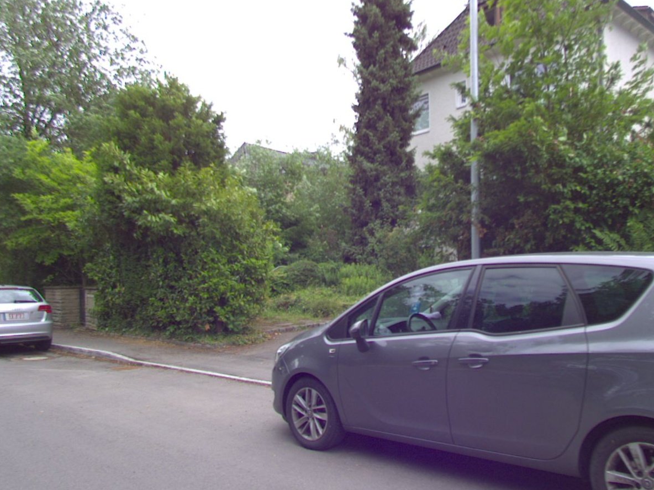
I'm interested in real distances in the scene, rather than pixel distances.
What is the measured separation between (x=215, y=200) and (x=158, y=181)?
3.96ft

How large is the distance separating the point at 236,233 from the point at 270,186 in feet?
43.2

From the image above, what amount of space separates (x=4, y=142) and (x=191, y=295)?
27.6 ft

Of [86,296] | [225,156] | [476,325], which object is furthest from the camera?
[86,296]

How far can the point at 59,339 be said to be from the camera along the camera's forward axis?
550 inches

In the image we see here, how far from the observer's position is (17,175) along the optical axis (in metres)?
15.9

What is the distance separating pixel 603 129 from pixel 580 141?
39 centimetres

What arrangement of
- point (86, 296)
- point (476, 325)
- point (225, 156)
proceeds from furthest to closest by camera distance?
point (86, 296), point (225, 156), point (476, 325)

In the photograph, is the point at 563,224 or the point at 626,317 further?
the point at 563,224

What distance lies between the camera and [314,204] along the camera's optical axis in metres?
25.8

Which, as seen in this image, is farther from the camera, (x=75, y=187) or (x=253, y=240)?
(x=75, y=187)

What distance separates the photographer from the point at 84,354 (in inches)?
448

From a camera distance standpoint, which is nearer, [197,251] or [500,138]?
[500,138]

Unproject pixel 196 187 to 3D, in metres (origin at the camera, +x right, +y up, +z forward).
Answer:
(-2.61, 1.10, 11.21)

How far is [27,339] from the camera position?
1159cm

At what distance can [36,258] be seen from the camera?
1663 cm

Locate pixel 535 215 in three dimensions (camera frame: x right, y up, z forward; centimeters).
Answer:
(269, 37, 699)

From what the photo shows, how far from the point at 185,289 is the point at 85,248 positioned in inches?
236

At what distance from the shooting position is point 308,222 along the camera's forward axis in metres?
23.2

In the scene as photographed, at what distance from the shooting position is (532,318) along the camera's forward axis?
11.3ft

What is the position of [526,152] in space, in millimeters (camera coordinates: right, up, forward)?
(2460, 1116, 6735)

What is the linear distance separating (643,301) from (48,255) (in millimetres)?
18373

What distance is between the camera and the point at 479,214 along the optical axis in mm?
7340
